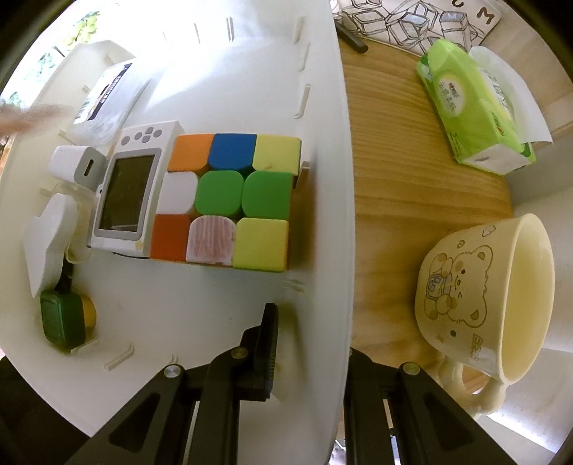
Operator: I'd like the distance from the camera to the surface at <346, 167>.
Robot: 7.8 cm.
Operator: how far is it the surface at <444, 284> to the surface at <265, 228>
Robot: 14.5 cm.
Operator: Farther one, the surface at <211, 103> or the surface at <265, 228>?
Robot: The surface at <211, 103>.
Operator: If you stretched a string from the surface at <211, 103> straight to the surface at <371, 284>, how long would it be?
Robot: 25.6 cm.
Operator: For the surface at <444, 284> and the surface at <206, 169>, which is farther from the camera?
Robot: The surface at <444, 284>.
